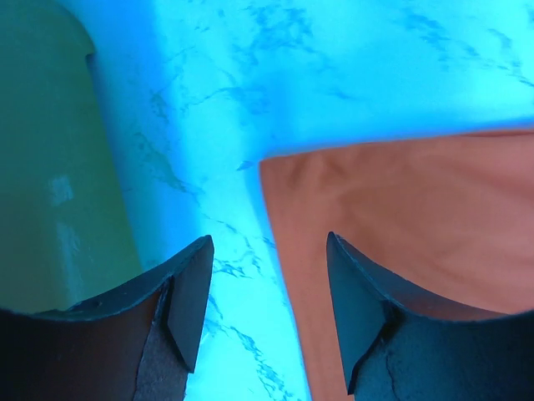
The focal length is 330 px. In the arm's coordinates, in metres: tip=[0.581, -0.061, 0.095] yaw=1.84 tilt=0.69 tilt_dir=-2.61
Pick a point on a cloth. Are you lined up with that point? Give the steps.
Cloth: pixel (438, 209)
Going straight down, the gripper lands at: (292, 205)
Offset right in the image ≈ 0.093 m
Offset up in the image ≈ 0.001 m
Image right, in the arm's axes = (cos(yaw), sin(yaw)) = (cos(1.84), sin(1.84)) = (-0.266, 0.964)
Image up, in the arm's axes = (-sin(yaw), cos(yaw)) = (-0.964, -0.266)
Move = offset right × image right + offset up × image up = 0.093 × (-0.266, 0.964) + 0.001 × (-0.964, -0.266) = (-0.026, 0.089) m
New position = tip + move = (0.581, -0.061) + (-0.026, 0.089) = (0.555, 0.028) m
Distance to move = √((-0.026)² + 0.089²) = 0.093 m
Lined up (within 0.02 m)? 0.093 ≥ 0.02, so no
